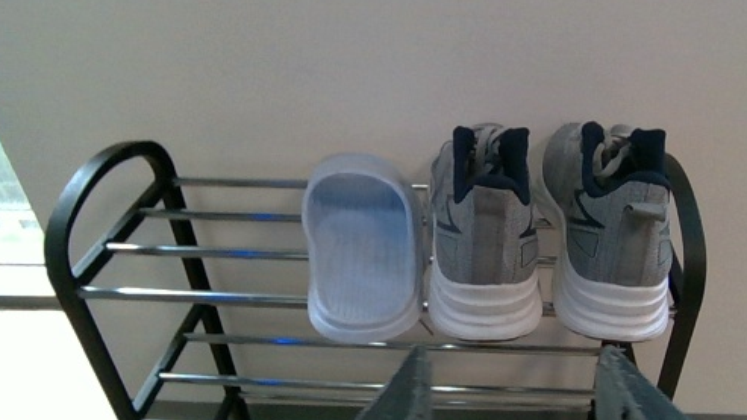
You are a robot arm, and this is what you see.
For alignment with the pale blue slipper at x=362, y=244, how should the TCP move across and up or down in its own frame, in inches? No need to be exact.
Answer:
It's 4 in to the left and 7 in down in the gripper's frame.
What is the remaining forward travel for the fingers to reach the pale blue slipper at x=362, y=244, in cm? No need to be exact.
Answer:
Around 33 cm to go.
